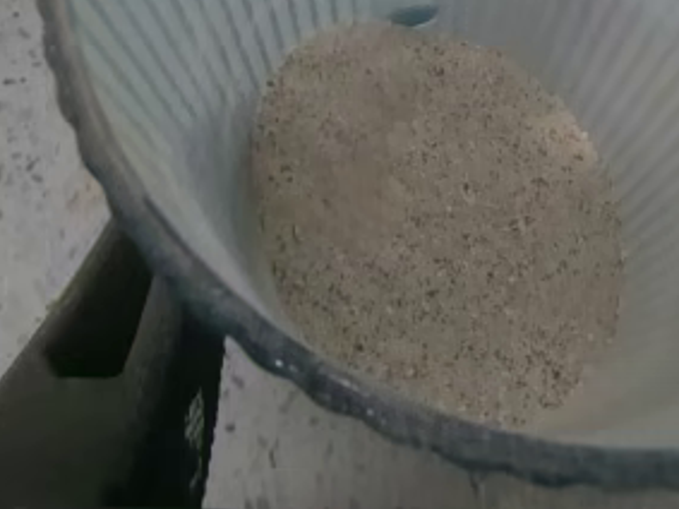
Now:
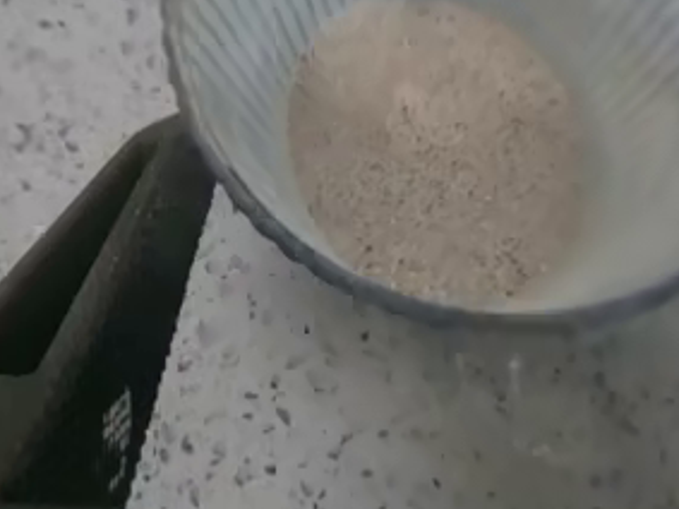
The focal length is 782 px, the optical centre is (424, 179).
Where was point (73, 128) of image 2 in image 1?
[37, 163]
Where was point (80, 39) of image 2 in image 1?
[39, 91]
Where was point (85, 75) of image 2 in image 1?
[45, 119]
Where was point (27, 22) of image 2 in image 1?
out of view
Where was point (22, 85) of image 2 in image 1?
out of view
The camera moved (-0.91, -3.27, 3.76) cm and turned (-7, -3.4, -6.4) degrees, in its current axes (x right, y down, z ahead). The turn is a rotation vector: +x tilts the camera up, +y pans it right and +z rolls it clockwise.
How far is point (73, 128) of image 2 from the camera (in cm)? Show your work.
Match in image 1: (37, 163)
Lens distortion: small
Corrected for the turn = (37, 163) rotated by (7, 3.4, 6.4) degrees = (98, 28)
Disparity in y = 28 - 128 = -100 px
Pixels from centre = 28 - 179 = -151 px
Depth = (focal length * move down - pixels from centre * move ahead) / disparity = (782 * (-3.27) - (-151) * 3.76) / (-100) = (-2557.14 - (-567.76)) / (-100) = -1989.38 / (-100) = 19.9 cm
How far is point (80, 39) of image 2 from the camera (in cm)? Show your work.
Match in image 1: (39, 91)
Lens distortion: small
Corrected for the turn = (39, 91) rotated by (7, 3.4, 6.4) degrees = (104, -44)
Disparity in y = -44 - 39 = -83 px
Pixels from centre = -44 - 179 = -223 px
Depth = (focal length * move down - pixels from centre * move ahead) / disparity = (782 * (-3.27) - (-223) * 3.76) / (-83) = (-2557.14 - (-838.48)) / (-83) = -1718.66 / (-83) = 20.7 cm
